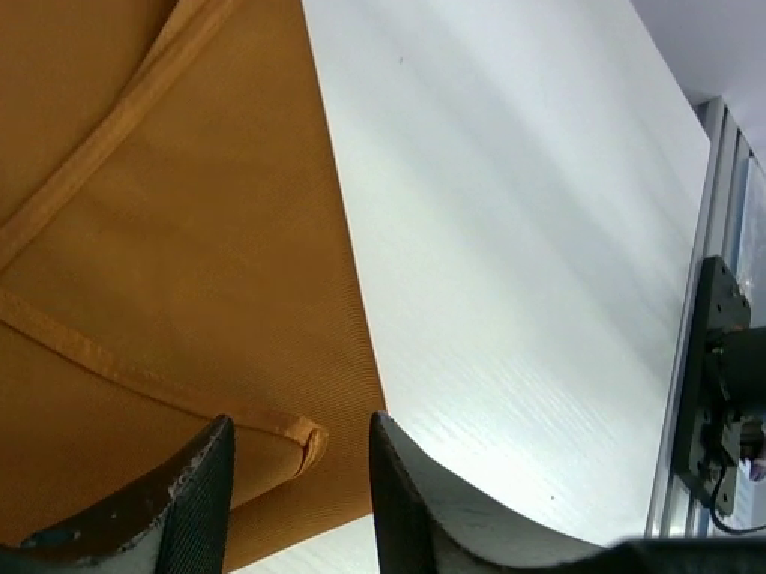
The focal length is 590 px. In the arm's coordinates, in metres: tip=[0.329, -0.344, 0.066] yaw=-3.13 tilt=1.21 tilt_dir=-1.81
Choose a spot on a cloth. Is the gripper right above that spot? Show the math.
Cloth: at (81, 245)
Going straight down, the gripper lands at: (210, 444)
Gap right in the picture ≈ -0.046 m
Gap up in the picture ≈ 0.057 m
Picture right, in the arm's axes = (cos(yaw), sin(yaw)) = (cos(-3.13), sin(-3.13)) = (-1.000, -0.012)
Picture up, in the arm's axes = (-sin(yaw), cos(yaw)) = (0.012, -1.000)
Move = gap right · picture right + gap up · picture up = -0.046 · (-1.000, -0.012) + 0.057 · (0.012, -1.000) = (0.047, -0.056) m
New position = tip + move = (0.329, -0.344) + (0.047, -0.056) = (0.376, -0.400) m
Length of the move = √(0.047² + (-0.056)²) = 0.073 m
Lined up (within 0.02 m)? 0.073 ≥ 0.02, so no
